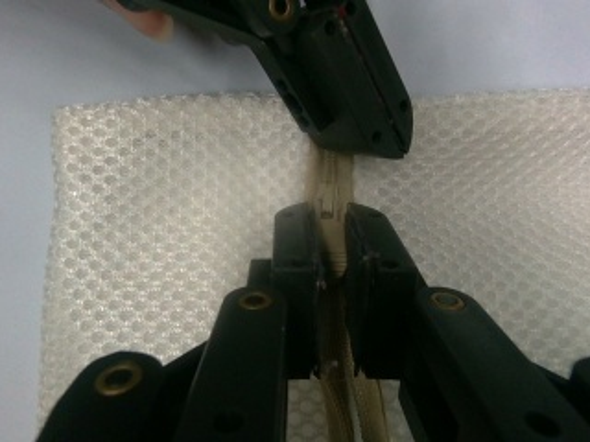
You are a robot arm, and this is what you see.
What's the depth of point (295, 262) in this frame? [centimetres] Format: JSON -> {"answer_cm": 7.2}
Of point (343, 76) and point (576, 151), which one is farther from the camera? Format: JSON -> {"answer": "point (576, 151)"}
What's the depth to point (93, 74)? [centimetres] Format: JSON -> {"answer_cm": 12.4}
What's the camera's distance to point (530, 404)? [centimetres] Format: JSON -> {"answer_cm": 4.8}
